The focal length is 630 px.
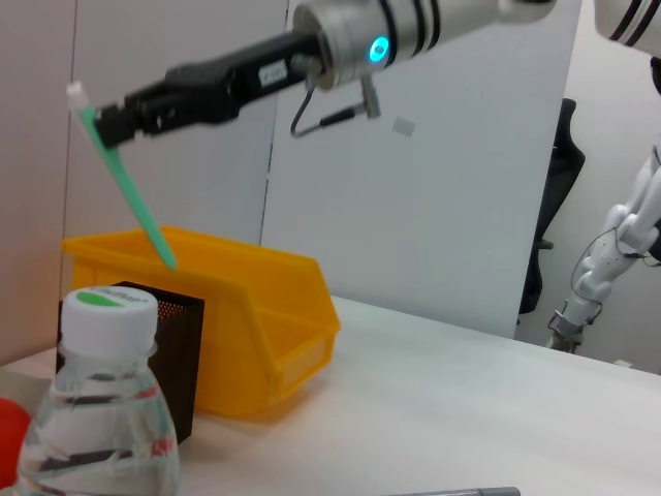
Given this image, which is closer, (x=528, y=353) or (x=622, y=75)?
(x=528, y=353)

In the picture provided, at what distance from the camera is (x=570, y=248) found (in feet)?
8.34

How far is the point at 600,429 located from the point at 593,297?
1.42m

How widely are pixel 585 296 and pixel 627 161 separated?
2.566ft

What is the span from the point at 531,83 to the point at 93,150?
56.2 cm

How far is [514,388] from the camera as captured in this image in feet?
2.24

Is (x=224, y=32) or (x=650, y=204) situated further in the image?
(x=650, y=204)

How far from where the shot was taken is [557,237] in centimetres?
255.1

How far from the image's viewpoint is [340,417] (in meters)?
0.56

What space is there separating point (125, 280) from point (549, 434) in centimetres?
40.2

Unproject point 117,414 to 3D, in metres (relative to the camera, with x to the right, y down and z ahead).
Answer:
(-0.073, 0.058, 0.224)

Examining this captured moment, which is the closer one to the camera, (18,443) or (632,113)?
(18,443)

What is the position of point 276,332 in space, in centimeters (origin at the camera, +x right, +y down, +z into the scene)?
(-4.7, 8.0, 61.8)

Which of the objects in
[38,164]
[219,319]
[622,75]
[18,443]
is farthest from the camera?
[622,75]

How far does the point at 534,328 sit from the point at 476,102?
1973mm

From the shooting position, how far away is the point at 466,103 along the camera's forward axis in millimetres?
869

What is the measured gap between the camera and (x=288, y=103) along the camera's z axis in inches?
36.84

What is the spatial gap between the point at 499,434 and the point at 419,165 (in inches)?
17.31

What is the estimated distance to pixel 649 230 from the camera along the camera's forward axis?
5.929 feet

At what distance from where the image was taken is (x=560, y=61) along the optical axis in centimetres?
83.0

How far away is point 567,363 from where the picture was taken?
0.79m

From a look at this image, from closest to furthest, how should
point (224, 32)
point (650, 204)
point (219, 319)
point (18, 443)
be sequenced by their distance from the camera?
point (18, 443) < point (219, 319) < point (224, 32) < point (650, 204)

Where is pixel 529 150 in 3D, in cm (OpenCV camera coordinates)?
(27.8, -13.6, 85.8)
